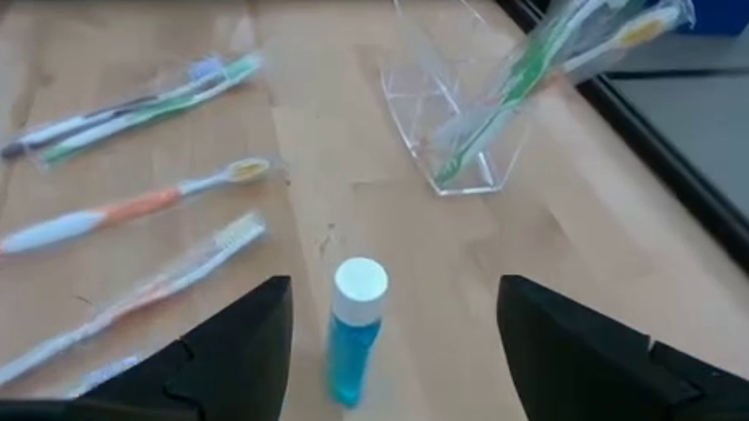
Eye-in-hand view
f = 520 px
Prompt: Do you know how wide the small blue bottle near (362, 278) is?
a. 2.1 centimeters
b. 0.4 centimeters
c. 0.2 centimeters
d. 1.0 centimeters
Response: a.

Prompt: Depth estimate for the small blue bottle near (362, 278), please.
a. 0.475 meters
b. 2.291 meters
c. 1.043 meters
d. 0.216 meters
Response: d.

